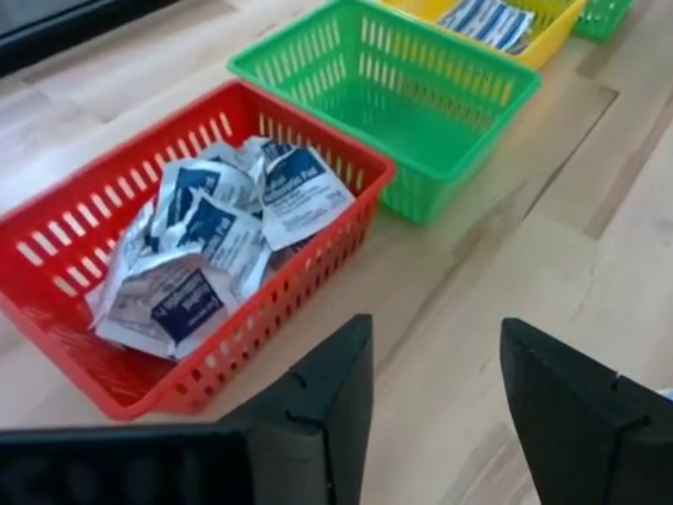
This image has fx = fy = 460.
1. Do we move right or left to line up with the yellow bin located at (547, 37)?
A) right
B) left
A
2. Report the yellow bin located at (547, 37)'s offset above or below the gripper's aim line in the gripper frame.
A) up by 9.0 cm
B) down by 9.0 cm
A
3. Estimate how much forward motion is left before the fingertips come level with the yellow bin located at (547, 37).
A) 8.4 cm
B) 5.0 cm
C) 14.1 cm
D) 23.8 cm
D
